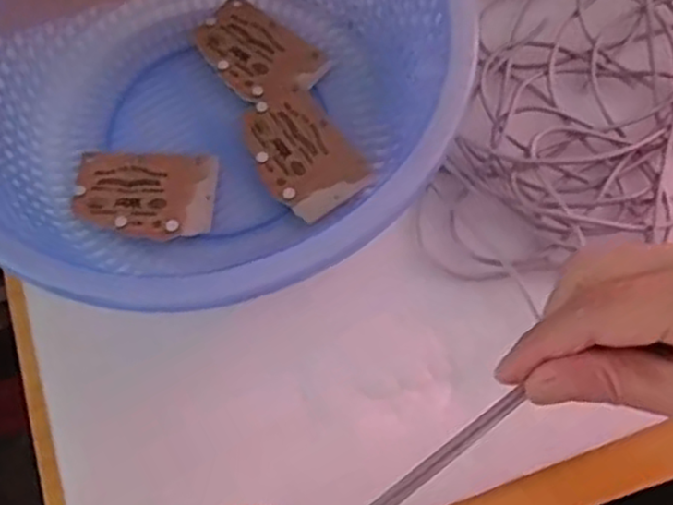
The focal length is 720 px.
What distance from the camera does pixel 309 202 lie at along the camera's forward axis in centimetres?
44.0

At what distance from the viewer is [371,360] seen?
16.30 inches

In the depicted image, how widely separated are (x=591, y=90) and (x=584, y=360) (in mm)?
261

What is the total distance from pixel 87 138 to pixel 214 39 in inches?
4.32

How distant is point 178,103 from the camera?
0.49 metres

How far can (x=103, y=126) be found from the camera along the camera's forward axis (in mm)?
482

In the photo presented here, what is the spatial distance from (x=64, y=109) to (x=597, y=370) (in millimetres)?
376

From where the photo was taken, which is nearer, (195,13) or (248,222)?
(248,222)

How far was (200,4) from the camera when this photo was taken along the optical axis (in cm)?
50.9

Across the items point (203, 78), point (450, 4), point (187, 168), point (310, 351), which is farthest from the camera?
point (203, 78)

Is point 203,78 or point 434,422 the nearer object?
point 434,422

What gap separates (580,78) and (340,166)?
166 millimetres

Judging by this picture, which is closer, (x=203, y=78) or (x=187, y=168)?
(x=187, y=168)

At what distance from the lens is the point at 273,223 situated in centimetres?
44.3

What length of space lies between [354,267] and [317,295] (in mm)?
29

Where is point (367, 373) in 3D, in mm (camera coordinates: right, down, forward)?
(18, 69, 411)

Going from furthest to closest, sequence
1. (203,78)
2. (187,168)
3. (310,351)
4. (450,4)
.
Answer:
1. (203,78)
2. (187,168)
3. (310,351)
4. (450,4)

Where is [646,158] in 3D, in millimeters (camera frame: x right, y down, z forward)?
(188, -57, 449)

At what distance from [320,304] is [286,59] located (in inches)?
6.75

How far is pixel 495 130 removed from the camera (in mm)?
455

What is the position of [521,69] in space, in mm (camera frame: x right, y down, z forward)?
(120, -119, 477)

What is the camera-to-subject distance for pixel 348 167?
447 millimetres

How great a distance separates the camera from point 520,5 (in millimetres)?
490
